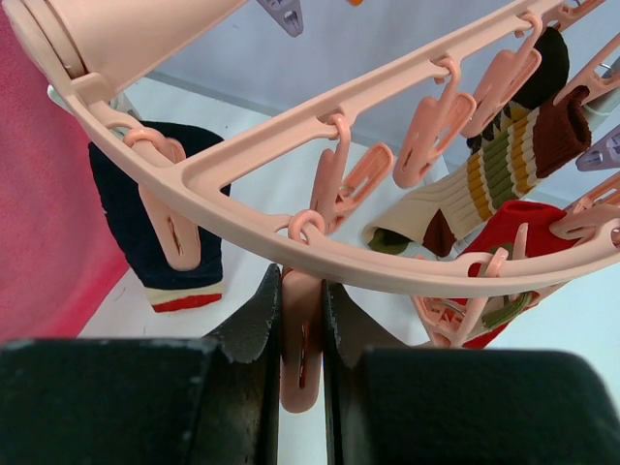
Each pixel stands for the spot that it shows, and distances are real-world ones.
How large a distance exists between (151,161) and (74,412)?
0.303 ft

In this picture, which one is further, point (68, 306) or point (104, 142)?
point (68, 306)

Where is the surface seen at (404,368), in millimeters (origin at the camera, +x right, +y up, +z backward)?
(8, -12, -34)

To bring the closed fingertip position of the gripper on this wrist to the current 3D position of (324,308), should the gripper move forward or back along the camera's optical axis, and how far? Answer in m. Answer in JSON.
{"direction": "back", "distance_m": 0.037}

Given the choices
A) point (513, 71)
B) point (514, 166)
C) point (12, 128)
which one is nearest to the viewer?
point (513, 71)

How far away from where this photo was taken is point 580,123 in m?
0.250

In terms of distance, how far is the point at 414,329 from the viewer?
0.442 metres

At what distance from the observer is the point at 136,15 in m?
0.118

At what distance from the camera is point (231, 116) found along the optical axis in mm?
582

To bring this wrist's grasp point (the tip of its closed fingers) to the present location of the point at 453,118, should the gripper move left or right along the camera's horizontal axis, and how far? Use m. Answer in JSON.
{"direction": "right", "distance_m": 0.074}

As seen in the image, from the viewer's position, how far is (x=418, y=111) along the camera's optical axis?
17.8cm

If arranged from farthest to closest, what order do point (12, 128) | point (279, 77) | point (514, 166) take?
point (279, 77)
point (514, 166)
point (12, 128)

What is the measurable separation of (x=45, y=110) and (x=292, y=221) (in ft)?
0.872

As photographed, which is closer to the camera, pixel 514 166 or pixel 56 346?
pixel 56 346

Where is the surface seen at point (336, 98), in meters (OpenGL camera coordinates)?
(0.009, 0.049, -0.137)

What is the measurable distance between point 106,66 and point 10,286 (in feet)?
0.965

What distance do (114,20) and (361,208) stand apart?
16.72 inches

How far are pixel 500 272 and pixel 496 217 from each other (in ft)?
0.460

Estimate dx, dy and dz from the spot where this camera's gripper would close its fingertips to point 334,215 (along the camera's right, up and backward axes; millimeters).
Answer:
(14, 26, -25)

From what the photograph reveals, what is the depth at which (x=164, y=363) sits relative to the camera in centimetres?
3.3

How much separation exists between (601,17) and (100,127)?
0.488 metres

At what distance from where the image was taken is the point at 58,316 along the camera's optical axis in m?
0.391

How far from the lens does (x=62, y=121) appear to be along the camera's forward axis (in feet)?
0.975

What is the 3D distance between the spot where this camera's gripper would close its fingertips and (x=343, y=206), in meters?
0.042

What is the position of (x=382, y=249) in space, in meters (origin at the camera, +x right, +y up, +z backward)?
(0.090, -0.022, -0.485)

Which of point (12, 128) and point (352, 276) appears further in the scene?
point (12, 128)

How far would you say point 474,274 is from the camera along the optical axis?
128 mm
